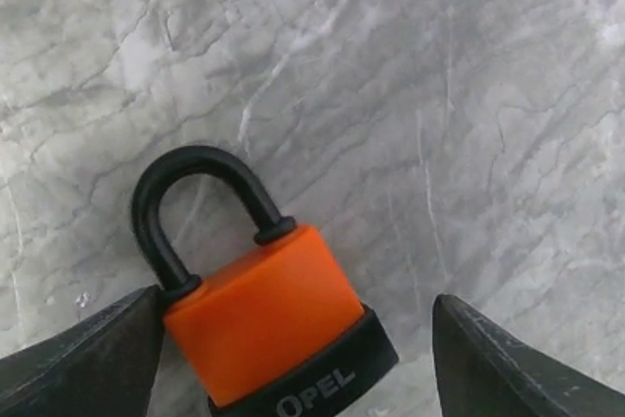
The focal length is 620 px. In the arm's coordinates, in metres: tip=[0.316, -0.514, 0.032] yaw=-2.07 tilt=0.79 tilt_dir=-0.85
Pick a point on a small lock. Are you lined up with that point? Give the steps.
Small lock: at (276, 333)
Where the gripper would land if it went straight down: (296, 304)
Error right in the image: about -0.007 m
Error up in the image: about -0.004 m
Image right, in the arm's axes = (cos(yaw), sin(yaw)) = (cos(-2.07), sin(-2.07)) = (-0.479, -0.878)
Image up, in the arm's axes = (-sin(yaw), cos(yaw)) = (0.878, -0.479)
Move = error right * image right + error up * image up = -0.007 * (-0.479, -0.878) + (-0.004) * (0.878, -0.479) = (0.000, 0.008) m
Target = tip + move = (0.316, -0.514) + (0.000, 0.008) = (0.316, -0.506) m
Length of the move = sqrt(0.000^2 + 0.008^2) = 0.008 m
Lined up (within 0.02 m)? 0.008 < 0.02, so yes
